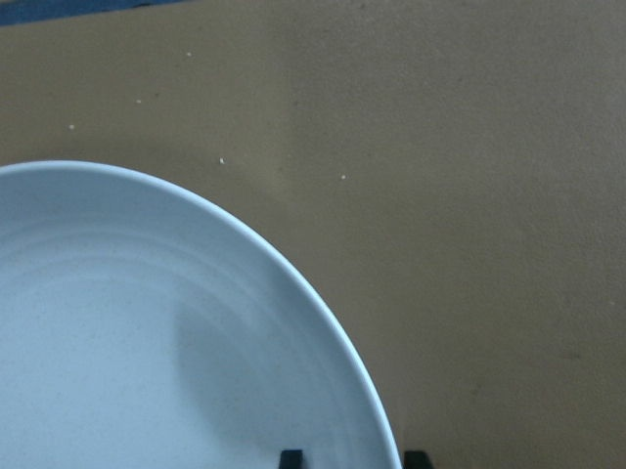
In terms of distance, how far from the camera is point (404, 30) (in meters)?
0.157

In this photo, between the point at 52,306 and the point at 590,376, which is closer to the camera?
the point at 590,376

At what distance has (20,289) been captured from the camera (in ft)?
0.559

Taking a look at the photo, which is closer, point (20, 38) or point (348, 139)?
point (348, 139)

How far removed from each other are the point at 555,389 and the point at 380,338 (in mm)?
58

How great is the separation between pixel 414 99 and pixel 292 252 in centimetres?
6.8

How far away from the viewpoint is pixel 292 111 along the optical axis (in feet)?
0.536

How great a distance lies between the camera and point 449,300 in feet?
0.500

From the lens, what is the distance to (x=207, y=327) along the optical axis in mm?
158

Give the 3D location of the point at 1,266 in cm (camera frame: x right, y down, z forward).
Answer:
(-11.6, 1.2, 16.7)

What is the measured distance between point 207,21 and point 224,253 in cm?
8.9

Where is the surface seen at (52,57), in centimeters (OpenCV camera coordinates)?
(-10.5, -7.1, 18.1)

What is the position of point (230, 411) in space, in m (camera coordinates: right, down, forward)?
(-0.029, 0.062, 0.156)

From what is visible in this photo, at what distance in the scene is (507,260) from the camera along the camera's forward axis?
0.150 meters

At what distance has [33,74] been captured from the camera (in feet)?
0.597

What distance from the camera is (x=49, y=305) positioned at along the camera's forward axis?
170 millimetres

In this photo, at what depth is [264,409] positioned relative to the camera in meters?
0.153

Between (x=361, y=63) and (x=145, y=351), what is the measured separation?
0.129 meters

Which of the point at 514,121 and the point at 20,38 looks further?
the point at 20,38

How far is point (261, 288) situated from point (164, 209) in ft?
0.134

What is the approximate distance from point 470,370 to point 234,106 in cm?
12.5
